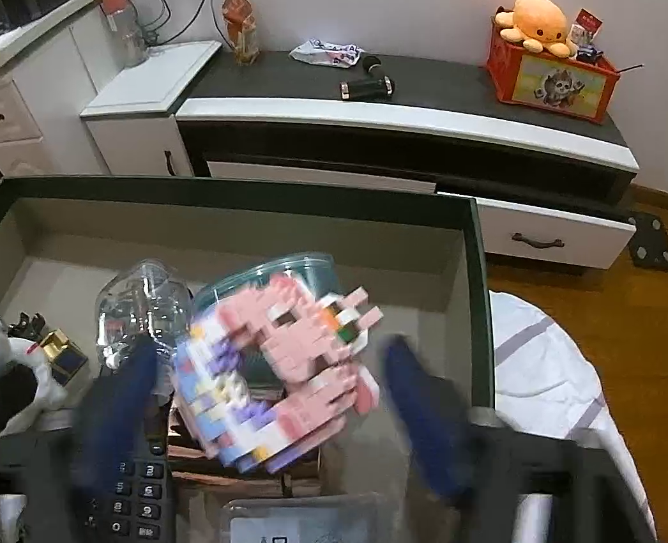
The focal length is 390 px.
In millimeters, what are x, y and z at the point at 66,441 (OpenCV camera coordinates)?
(-51, 35, 60)

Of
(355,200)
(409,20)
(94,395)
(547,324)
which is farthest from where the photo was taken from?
(409,20)

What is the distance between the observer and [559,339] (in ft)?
0.64

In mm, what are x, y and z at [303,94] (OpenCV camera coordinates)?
(-64, -417, 866)

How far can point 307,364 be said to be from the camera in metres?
0.10

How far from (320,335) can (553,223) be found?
3.157 feet

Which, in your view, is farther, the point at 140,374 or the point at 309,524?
the point at 309,524

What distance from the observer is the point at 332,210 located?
17.7cm

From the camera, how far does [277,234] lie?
0.19 metres

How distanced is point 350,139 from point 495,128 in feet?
1.10

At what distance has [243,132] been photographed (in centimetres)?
86.1

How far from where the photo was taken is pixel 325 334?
0.335 ft

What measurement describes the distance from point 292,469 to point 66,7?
1145 millimetres

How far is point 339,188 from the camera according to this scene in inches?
6.67

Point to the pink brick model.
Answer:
(277, 373)

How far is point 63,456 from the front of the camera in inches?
2.20

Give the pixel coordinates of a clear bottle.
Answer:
(143, 309)

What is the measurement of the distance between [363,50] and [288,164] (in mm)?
448

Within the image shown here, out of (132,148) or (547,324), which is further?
(132,148)
